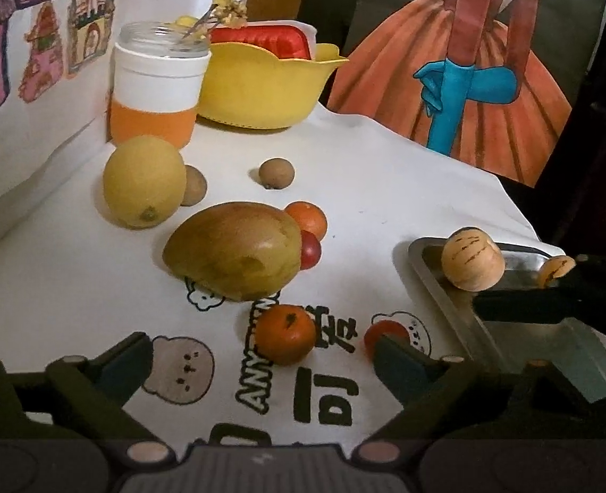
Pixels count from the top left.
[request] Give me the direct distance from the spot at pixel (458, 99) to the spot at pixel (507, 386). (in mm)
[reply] 837 mm
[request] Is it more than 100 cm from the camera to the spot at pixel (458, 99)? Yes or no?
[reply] no
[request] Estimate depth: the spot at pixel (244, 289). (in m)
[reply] 0.194 m
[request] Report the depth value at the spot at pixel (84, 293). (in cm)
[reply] 18.5 cm
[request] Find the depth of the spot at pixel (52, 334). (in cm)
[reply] 15.7 cm
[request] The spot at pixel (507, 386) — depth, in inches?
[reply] 3.4 in
